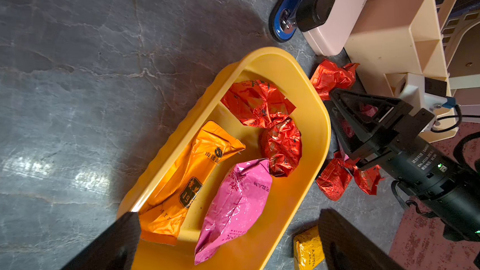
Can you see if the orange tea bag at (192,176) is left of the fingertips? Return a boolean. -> True
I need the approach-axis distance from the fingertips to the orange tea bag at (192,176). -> Around 80mm.
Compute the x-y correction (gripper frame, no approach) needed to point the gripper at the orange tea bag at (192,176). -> Left: 38mm, down: 52mm.
